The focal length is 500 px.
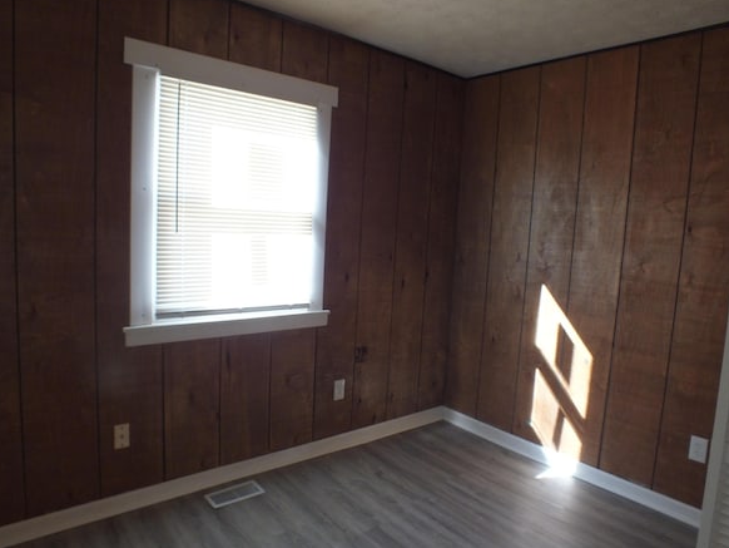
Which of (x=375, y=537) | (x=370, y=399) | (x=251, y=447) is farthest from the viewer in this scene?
(x=370, y=399)

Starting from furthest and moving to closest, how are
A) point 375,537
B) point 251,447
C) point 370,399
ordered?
1. point 370,399
2. point 251,447
3. point 375,537

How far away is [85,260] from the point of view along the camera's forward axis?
2.16 m

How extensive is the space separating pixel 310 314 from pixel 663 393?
1.94m

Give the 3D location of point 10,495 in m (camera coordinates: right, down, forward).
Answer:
(-1.48, 0.93, 2.05)

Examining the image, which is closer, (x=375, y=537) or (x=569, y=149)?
(x=375, y=537)

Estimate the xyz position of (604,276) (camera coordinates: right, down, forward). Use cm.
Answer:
(136, 1, 289)

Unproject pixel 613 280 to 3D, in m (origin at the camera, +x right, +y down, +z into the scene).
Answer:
(1.40, 0.03, 2.85)

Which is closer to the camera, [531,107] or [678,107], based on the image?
[678,107]

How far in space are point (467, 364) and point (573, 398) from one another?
0.79 m

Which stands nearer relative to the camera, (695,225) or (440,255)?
(695,225)

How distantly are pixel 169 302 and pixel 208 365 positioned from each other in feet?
1.29

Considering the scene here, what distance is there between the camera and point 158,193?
231 cm

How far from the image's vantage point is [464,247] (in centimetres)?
365

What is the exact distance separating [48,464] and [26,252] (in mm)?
919

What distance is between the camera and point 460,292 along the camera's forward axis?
368cm

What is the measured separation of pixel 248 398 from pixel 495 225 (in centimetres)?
197

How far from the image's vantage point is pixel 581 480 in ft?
9.77

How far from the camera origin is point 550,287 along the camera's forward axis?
10.3ft

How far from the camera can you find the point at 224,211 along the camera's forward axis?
8.24ft

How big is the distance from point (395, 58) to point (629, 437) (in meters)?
2.62

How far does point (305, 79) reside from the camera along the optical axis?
108 inches

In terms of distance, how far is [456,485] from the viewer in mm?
2825
